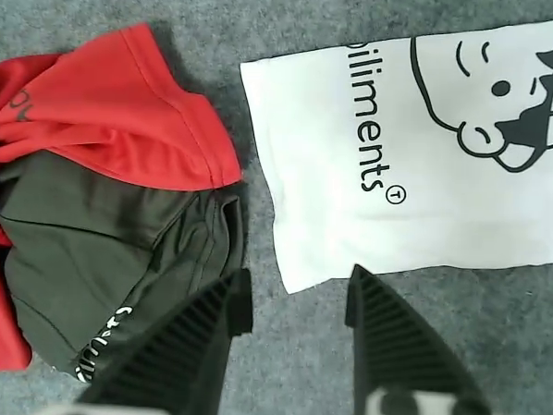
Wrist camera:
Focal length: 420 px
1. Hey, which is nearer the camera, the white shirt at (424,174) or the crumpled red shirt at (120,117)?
The crumpled red shirt
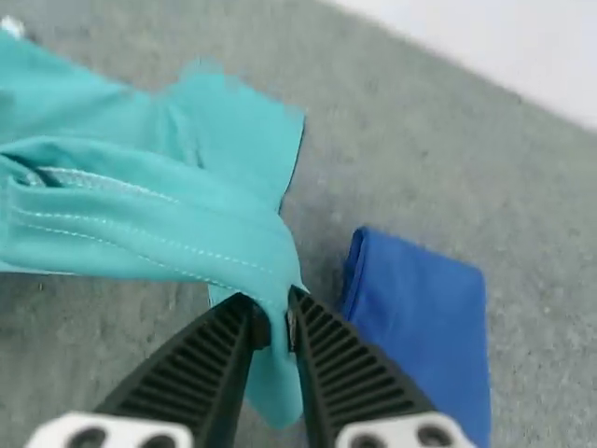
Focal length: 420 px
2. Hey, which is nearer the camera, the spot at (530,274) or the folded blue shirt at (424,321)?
The folded blue shirt at (424,321)
